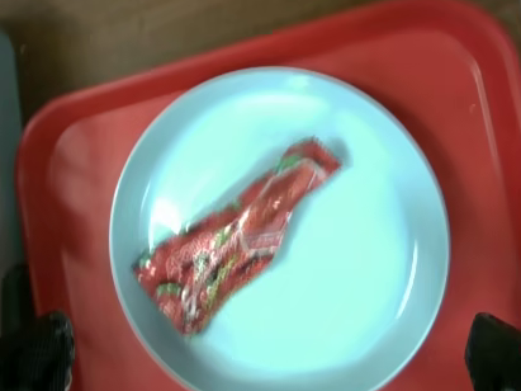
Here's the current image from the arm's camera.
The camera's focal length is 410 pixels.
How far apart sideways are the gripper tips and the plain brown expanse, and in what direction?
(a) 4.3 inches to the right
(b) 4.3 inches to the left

b

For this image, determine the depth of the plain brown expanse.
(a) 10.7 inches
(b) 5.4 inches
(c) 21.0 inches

a

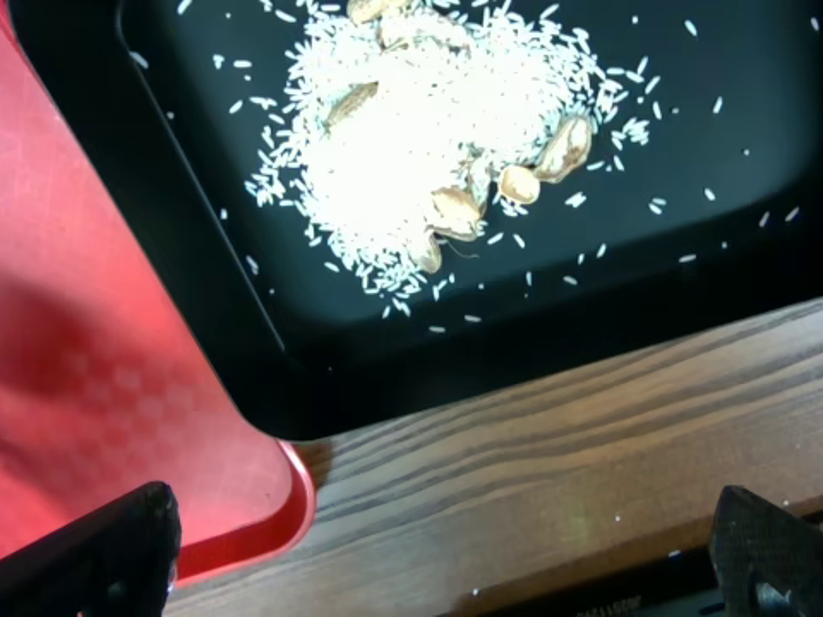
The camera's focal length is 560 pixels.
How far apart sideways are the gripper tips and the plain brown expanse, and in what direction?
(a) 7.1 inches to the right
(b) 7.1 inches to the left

a

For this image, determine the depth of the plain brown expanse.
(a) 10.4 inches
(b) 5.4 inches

a

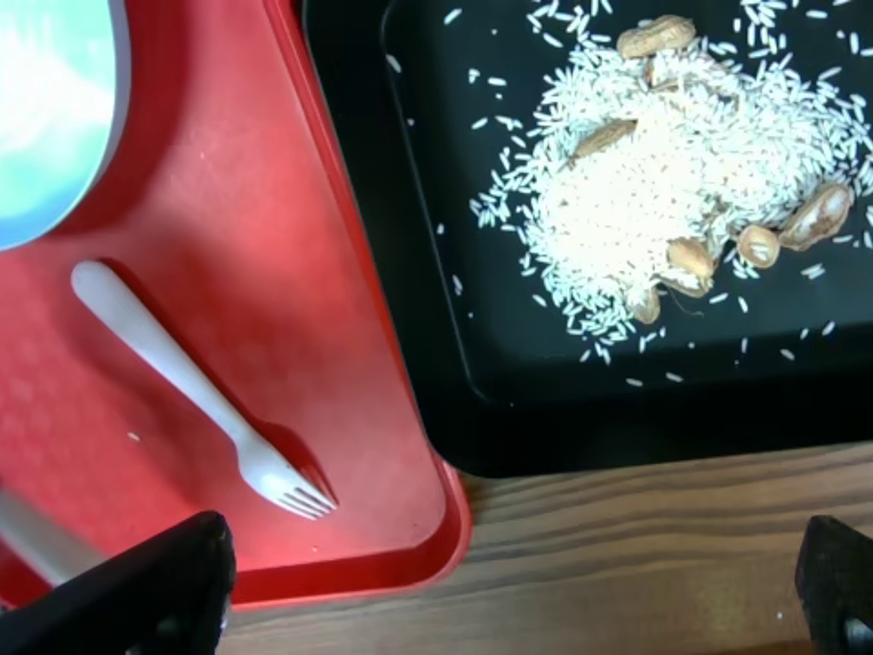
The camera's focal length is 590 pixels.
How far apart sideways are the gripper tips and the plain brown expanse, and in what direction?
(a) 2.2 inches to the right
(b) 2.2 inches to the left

a

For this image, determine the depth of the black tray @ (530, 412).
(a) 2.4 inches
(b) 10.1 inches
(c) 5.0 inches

b

